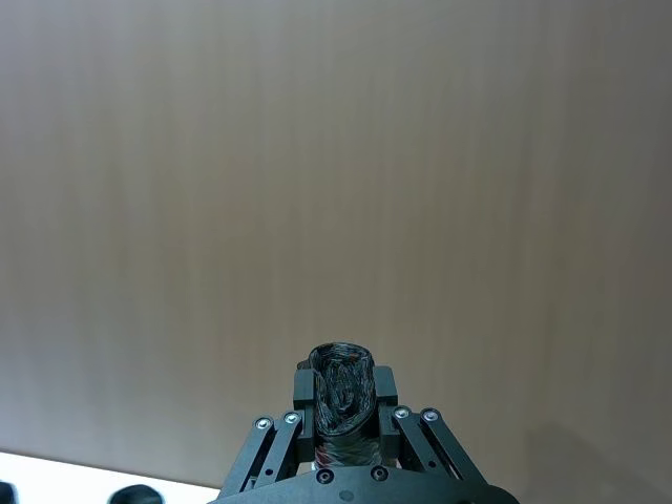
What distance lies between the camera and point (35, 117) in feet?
1.475

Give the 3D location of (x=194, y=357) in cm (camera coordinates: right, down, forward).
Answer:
(-16.5, 12.4, 48.7)

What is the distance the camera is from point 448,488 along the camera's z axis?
0.341ft

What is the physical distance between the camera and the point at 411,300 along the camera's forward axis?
0.421 meters

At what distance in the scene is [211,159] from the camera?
42.3 cm

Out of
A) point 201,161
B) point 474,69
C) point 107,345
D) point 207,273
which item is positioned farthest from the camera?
point 107,345

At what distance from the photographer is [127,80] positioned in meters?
0.419

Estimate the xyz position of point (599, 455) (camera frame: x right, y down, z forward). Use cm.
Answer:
(27.4, 21.0, 42.4)

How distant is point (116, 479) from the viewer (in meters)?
0.544

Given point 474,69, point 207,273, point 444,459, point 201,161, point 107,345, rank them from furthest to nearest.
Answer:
1. point 107,345
2. point 207,273
3. point 201,161
4. point 474,69
5. point 444,459

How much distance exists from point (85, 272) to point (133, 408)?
0.184 metres

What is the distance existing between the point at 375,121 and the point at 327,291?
0.177 m

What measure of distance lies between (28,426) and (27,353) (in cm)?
11.6

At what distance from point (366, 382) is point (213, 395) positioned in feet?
1.311

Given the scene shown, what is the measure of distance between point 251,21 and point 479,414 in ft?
1.491

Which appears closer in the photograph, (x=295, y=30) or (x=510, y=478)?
(x=295, y=30)

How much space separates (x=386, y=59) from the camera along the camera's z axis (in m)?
0.367

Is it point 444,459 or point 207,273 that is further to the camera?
point 207,273

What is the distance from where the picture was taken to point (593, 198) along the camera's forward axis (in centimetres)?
36.5

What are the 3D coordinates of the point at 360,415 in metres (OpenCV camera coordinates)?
(0.009, 0.056, 0.142)

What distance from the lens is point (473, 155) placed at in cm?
37.5

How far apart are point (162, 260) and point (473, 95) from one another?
363 mm

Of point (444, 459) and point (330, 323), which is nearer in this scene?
point (444, 459)
